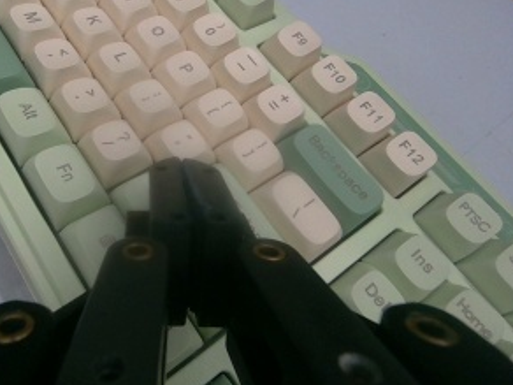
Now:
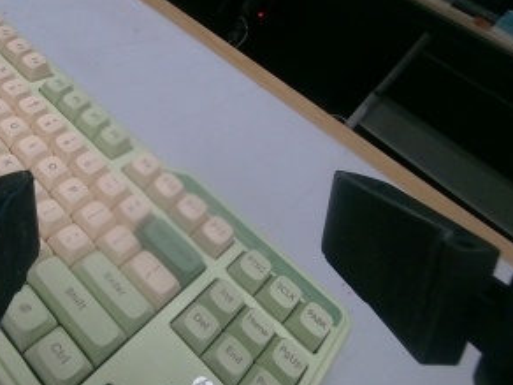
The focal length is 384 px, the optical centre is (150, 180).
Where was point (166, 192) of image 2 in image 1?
[329, 85]
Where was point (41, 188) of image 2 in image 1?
[140, 63]
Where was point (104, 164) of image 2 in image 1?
[235, 34]
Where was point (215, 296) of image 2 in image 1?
[403, 260]
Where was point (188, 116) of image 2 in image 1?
out of view
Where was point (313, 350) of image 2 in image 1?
out of view
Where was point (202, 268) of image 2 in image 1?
[377, 209]
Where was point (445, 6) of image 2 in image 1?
out of view
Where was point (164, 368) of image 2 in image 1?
hidden
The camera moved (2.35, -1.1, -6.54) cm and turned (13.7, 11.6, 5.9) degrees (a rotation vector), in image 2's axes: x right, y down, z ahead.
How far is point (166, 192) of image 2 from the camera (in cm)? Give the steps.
Same point in image 1: (329, 85)
Lens distortion: small
With the camera's turn undone = (329, 85) rotated by (-13.7, -11.6, -5.9) degrees = (232, 170)
Disparity in x = 232 − 166 = 66 px
Pixels from centre = 232 − 150 = 82 px
Depth = (focal length × move right − pixels from centre × move ahead) / disparity = (384 × 2.35 − 82 × (-6.54)) / 66 = (902.4 − (-536.28)) / 66 = 1438.68 / 66 = 21.8 cm
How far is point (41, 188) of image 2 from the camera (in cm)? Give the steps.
Same point in image 1: (140, 63)
Lens distortion: small
With the camera's turn undone = (140, 63) rotated by (-13.7, -11.6, -5.9) degrees = (55, 162)
Disparity in y = 162 − 188 = -26 px
Pixels from centre = 162 − 180 = -18 px
Depth = (focal length × move down − pixels from centre × move ahead) / disparity = (384 × (-1.1) − (-18) × (-6.54)) / (-26) = (-422.4 − 117.72) / (-26) = -540.12 / (-26) = 20.8 cm
